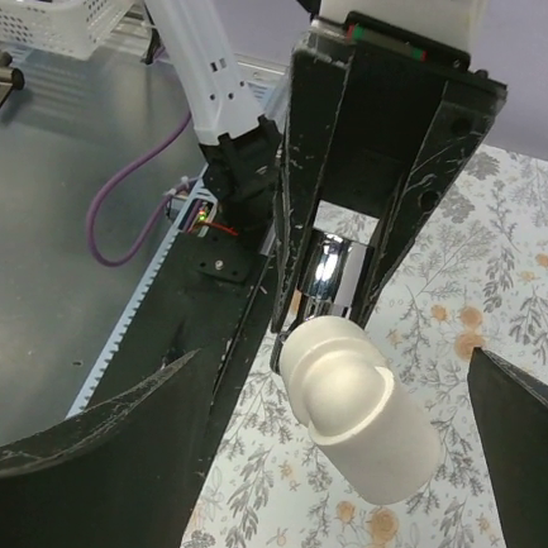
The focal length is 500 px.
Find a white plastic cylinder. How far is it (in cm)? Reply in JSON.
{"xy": [367, 424], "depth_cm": 14.4}
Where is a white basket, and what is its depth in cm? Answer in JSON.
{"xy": [68, 28], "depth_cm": 70.2}
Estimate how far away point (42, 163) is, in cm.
65.4
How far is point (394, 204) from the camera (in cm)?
20.9
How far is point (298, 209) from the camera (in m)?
0.208
